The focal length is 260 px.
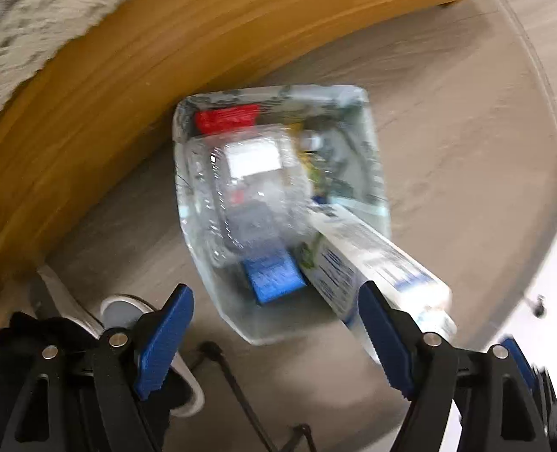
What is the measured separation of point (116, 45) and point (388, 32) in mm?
578

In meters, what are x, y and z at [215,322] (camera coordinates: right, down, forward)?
(-0.127, 0.197, 0.502)

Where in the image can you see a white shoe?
[124, 312]

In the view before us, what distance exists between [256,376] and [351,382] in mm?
257

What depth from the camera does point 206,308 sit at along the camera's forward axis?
0.49 m

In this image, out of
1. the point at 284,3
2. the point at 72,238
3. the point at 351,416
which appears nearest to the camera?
the point at 284,3

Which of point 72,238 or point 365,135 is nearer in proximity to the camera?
point 365,135

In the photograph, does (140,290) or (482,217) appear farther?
(482,217)

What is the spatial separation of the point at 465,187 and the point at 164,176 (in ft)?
2.24

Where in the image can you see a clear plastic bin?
(373, 154)

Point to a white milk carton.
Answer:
(367, 265)

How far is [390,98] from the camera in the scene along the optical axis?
0.47 meters

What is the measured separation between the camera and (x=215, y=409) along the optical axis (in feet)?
1.75

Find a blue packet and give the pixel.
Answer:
(273, 278)

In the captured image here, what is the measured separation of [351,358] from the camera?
574 millimetres

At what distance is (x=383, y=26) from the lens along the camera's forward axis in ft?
1.45

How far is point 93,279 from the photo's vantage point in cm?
43.2

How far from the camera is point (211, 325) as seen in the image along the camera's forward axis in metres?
0.50

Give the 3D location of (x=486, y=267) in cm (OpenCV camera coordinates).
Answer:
(62.1, 12.8, 60.3)

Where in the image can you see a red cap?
(228,119)

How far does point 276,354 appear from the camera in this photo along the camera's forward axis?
1.758ft

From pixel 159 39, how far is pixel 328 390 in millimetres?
755
